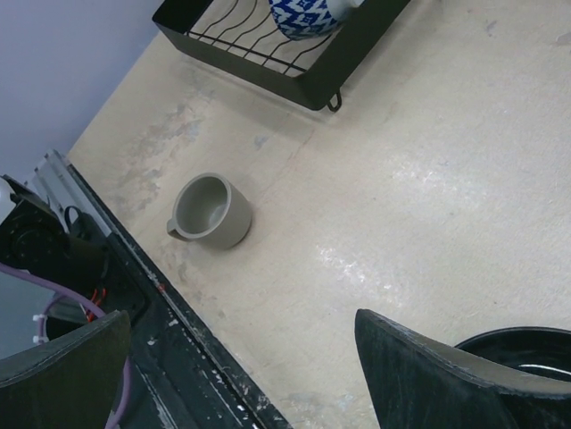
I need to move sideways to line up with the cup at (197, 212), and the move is 4.3 cm to the left.
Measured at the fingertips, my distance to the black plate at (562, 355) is 20.6 cm.
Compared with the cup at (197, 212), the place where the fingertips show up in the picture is lower.
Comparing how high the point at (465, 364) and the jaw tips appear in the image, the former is lower.
